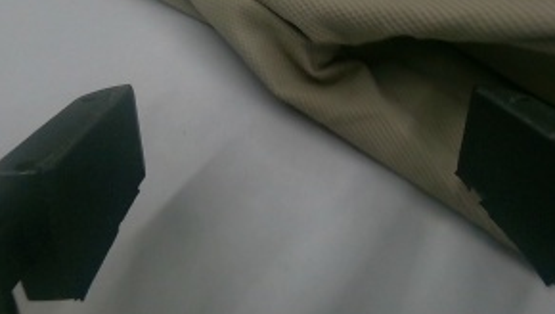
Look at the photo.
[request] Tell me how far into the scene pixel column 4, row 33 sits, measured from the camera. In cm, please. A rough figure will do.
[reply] 13
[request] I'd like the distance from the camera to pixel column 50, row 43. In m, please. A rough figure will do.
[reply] 0.13
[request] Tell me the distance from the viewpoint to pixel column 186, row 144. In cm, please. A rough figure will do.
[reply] 12
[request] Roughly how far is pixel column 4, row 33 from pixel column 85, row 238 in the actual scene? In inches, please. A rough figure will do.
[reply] 4
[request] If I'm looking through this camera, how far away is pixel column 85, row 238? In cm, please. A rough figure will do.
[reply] 7
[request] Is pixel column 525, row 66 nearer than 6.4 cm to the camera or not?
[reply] no
